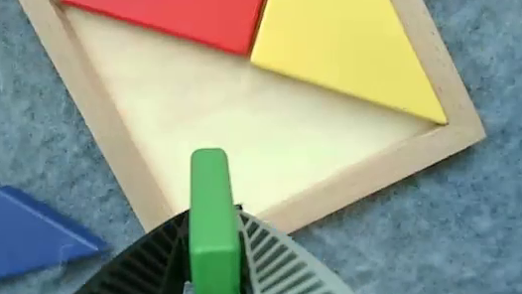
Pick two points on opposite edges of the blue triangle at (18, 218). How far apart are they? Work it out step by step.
Real size ~ 3.4 cm
Edge pixels: (10, 186), (32, 270)
Apparent size = sqrt((32 - 10)**2 + (270 - 186)**2) = 87 px
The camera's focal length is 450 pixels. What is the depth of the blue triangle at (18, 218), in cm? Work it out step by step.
Depth = focal length * real size / apparent size = 450 * 3.4 / 87 = 17.6 cm
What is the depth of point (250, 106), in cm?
16.4
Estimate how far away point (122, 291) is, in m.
0.094
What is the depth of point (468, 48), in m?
0.153
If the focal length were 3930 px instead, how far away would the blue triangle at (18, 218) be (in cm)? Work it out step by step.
Depth = focal length * real size / apparent size = 3930 * 3.4 / 87 = 153.6 cm
